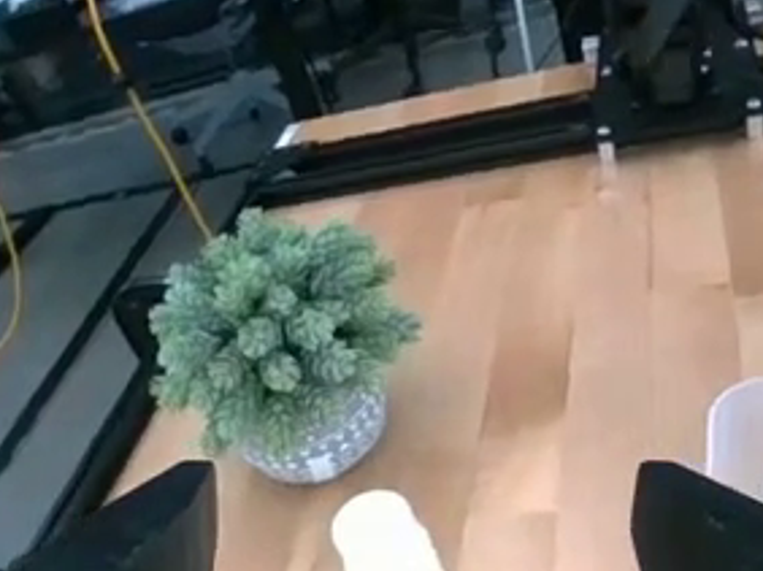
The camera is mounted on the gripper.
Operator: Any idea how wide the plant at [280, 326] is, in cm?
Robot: 14.3 centimetres.
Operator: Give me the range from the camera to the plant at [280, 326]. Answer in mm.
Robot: 456 millimetres.
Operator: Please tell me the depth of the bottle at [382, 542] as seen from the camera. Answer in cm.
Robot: 38.3 centimetres.
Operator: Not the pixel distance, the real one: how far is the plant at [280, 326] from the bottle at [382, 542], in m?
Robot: 0.131 metres.
